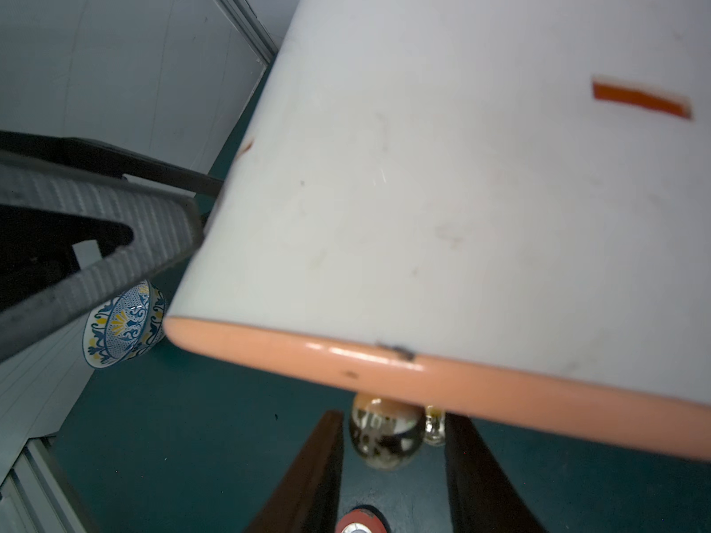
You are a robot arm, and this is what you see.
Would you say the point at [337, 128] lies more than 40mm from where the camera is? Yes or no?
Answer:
yes
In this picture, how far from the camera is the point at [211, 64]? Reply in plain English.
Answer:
The distance between the camera and the point at [211, 64] comes out to 541mm.
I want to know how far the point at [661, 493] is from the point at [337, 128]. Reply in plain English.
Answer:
From the point at [661, 493] to the point at [337, 128] it is 310mm.
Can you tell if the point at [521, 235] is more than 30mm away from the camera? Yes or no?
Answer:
yes
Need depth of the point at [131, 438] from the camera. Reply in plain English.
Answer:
The image puts the point at [131, 438] at a depth of 414mm.
